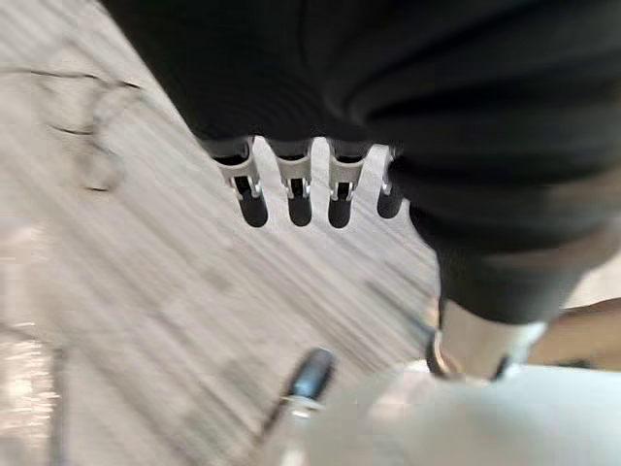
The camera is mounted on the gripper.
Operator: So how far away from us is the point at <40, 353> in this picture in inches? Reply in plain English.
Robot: It's roughly 25.5in from the lens.
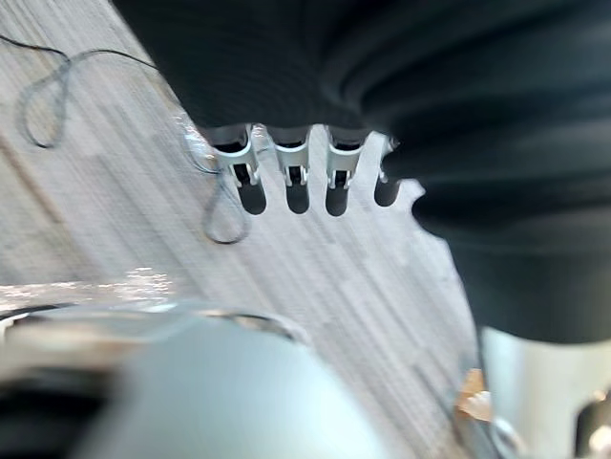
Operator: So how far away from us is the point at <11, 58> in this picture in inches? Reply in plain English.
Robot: It's roughly 22.5in from the lens.
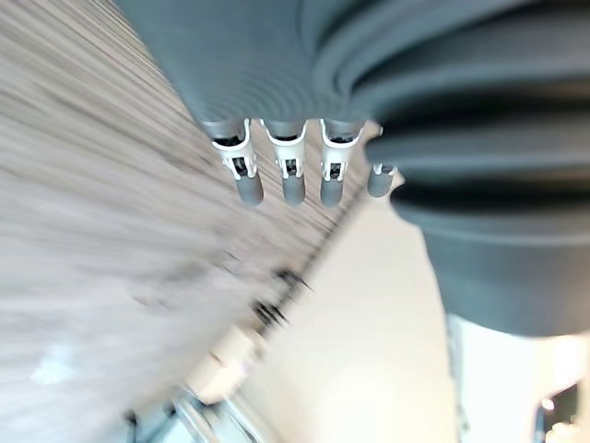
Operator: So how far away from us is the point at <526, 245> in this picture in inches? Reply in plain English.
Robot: It's roughly 3.2in from the lens.
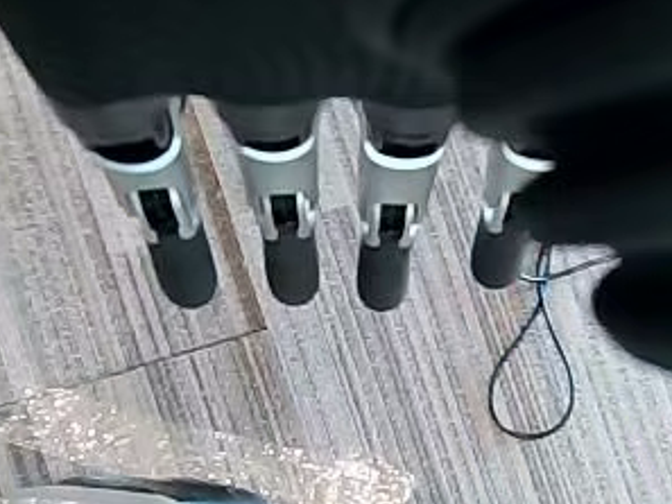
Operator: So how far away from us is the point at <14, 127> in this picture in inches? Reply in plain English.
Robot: It's roughly 25.7in from the lens.
